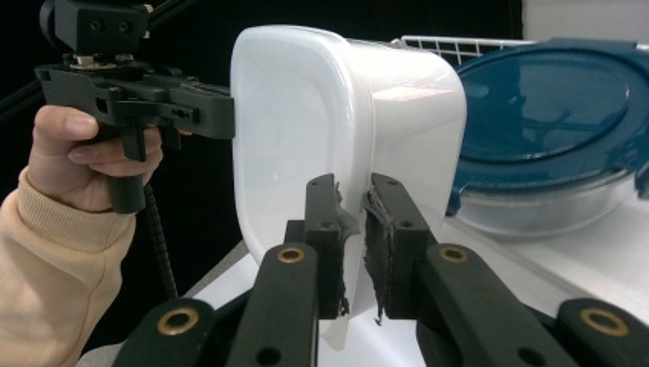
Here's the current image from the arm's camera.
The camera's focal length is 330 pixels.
In the real scene, the surface at (x=629, y=64) and the surface at (x=424, y=329) are separated by 22.4 cm, point to point.
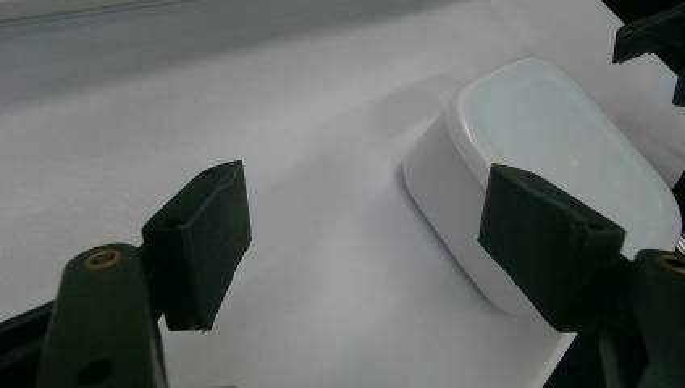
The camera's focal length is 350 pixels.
In the real scene, the surface at (x=149, y=110) and the surface at (x=417, y=328) are separated by 17.4 cm, point to point.
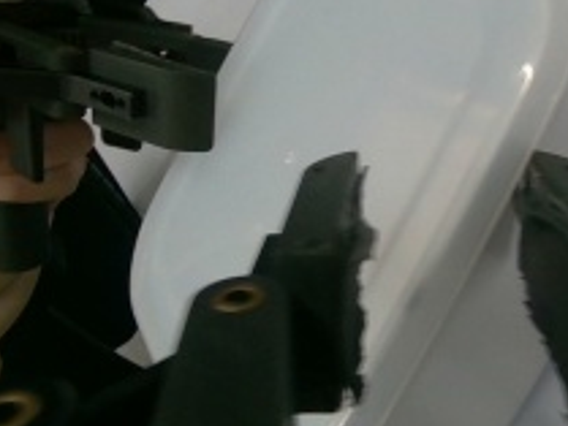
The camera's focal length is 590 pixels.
In the real scene, the surface at (x=305, y=283) and the surface at (x=243, y=150) are separated by 9.3 cm, point to point.
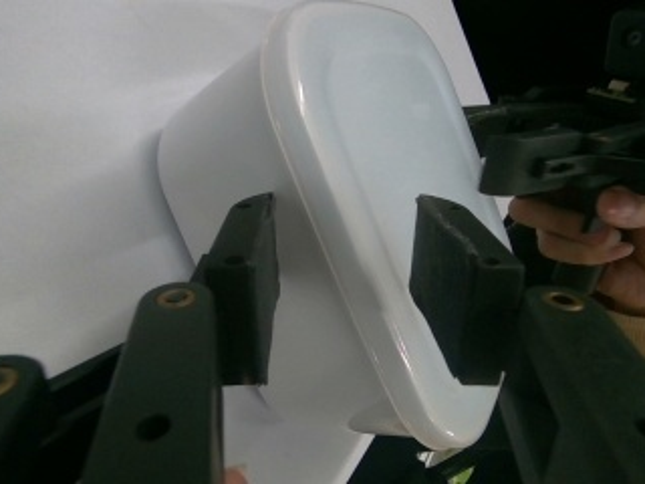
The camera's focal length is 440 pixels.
In the real scene, the surface at (x=613, y=146) and the surface at (x=347, y=27) are separated by 12.4 cm, point to point.
